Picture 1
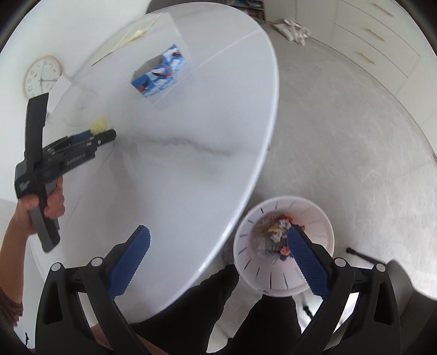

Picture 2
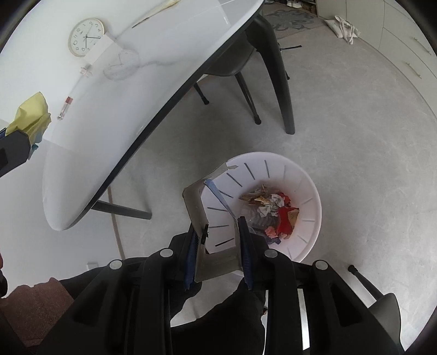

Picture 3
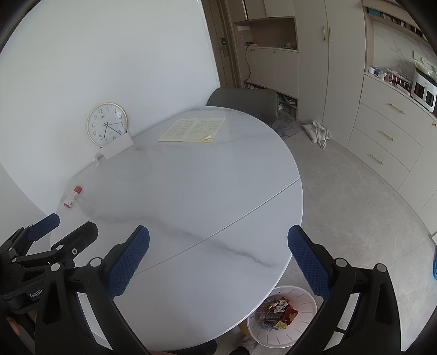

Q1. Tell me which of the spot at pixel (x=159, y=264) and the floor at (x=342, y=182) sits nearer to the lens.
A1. The spot at pixel (x=159, y=264), by the look of it.

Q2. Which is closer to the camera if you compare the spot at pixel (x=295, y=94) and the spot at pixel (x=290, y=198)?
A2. It looks like the spot at pixel (x=290, y=198) is nearer.

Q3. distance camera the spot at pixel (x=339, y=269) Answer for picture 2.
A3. About 58.7 cm from the camera.

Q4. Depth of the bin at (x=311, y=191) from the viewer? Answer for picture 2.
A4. Close to 28.6 cm.

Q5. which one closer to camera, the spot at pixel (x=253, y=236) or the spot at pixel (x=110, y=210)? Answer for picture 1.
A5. The spot at pixel (x=110, y=210) is the nearer one.

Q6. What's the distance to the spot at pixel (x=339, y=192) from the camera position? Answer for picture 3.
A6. Looks like 122.3 cm.

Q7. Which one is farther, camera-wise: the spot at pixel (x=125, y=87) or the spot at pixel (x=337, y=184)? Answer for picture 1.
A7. The more distant is the spot at pixel (x=337, y=184).

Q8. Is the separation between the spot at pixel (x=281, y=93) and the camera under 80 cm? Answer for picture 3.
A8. Nope.

